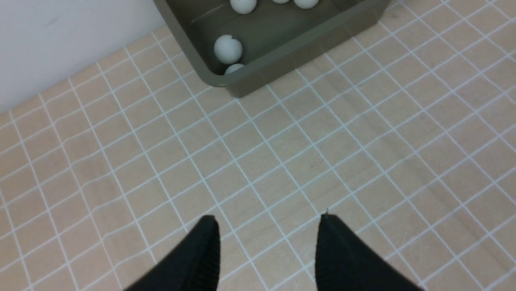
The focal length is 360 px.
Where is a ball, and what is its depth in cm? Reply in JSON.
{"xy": [228, 45], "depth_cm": 50.0}
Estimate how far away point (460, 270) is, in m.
0.39
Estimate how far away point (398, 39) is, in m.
0.52
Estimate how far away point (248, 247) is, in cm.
42.6
